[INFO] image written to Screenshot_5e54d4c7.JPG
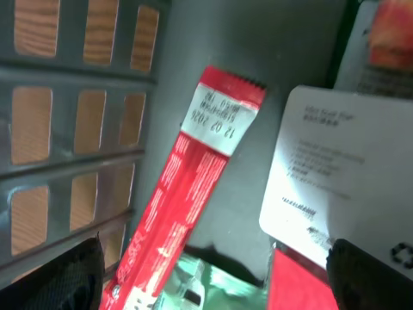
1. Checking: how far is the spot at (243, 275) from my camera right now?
~0.145 m.
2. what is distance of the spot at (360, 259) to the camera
~0.076 m.
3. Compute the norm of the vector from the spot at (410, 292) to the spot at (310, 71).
~0.089 m.
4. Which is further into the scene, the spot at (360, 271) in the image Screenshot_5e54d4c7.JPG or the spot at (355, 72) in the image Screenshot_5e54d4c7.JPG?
The spot at (355, 72) in the image Screenshot_5e54d4c7.JPG.
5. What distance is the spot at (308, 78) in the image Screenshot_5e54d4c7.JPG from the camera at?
~0.119 m.
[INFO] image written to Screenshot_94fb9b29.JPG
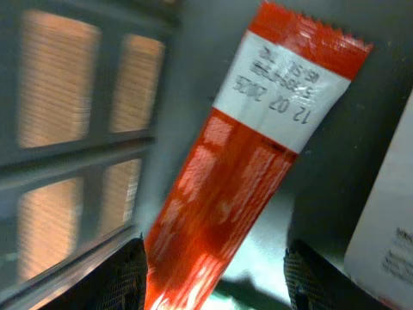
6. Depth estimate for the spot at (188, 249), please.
~0.096 m.
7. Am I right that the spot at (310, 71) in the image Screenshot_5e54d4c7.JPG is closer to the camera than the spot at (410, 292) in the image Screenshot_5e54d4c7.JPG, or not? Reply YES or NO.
NO.
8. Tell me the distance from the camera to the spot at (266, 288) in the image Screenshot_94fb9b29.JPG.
~0.102 m.
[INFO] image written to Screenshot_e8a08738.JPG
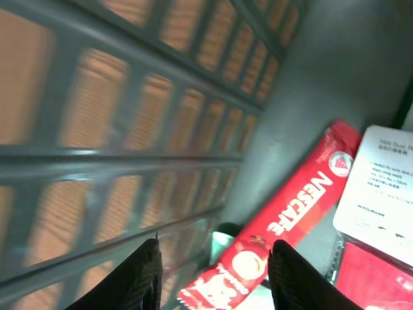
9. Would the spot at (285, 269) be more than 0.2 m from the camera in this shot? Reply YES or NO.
NO.
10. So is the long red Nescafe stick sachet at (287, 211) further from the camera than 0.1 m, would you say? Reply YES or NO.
YES.
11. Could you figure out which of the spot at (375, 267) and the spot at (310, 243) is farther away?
The spot at (310, 243).
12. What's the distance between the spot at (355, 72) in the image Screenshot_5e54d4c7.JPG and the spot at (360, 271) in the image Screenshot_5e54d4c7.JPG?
~0.070 m.
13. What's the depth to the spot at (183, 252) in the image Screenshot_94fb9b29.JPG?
~0.097 m.
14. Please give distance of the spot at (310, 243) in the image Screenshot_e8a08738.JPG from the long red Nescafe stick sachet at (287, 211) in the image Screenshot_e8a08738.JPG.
~0.027 m.
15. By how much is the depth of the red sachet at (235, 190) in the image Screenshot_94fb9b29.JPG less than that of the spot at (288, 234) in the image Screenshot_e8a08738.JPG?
0.097 m.
